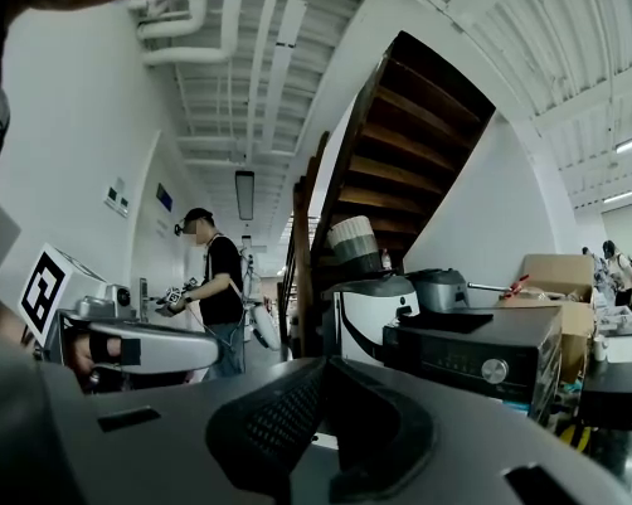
distance camera point (504, 204)
[meters] Tell me briefly. About 1.21 m from the camera.
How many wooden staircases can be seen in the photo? Just one
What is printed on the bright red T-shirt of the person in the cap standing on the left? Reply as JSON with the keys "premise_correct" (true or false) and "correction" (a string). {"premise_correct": false, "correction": "The T-shirt is black, not bright red."}
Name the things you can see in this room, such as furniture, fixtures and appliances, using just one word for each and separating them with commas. staircase, person, pipes, box, wall, ceiling, cap
From this vantage point, how far off is the machine located at (482, 351) in meters? Tell me briefly. Close to 0.34 m.
